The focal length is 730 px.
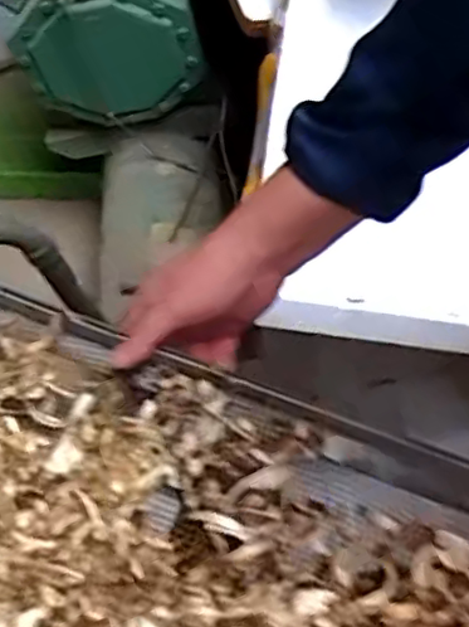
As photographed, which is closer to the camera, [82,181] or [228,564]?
[228,564]

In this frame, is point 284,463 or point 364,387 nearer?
point 284,463

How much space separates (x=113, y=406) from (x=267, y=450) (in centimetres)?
11.0

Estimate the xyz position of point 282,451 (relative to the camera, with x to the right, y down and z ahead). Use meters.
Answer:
(0.035, 0.092, 0.515)

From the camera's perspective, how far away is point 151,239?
3.937 feet

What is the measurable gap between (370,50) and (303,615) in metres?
0.346

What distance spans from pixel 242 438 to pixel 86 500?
10.8 centimetres

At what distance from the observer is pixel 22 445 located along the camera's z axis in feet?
1.721

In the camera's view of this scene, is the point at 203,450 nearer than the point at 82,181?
Yes

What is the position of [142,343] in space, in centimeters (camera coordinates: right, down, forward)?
(-6.1, 1.8, 52.1)

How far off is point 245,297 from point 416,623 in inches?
9.04

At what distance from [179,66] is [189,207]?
0.864 ft

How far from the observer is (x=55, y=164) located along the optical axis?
1598 mm

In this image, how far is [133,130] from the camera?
4.306ft

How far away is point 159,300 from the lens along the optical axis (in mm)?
523

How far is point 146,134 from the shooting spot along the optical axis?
131.9cm

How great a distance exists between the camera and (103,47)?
1.134 metres

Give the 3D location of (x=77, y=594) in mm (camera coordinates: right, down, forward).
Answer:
(-91, 165, 476)

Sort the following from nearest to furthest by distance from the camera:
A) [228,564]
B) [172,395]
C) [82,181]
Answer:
[228,564]
[172,395]
[82,181]

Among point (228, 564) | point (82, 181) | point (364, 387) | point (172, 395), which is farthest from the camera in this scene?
point (82, 181)

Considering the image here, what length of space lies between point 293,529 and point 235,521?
0.037 m

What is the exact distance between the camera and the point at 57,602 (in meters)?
0.468

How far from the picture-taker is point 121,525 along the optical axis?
1.582 feet
